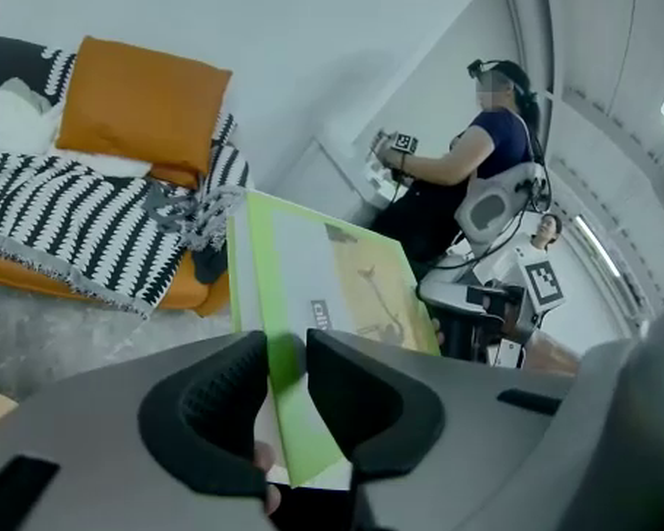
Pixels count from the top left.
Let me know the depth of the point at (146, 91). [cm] about 39.6cm
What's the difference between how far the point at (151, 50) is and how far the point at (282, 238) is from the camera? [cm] about 22.2cm
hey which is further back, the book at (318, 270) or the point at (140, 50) the point at (140, 50)
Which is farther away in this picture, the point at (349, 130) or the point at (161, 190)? the point at (349, 130)
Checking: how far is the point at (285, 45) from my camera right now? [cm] about 60.1cm
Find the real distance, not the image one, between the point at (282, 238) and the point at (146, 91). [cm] about 78.1cm
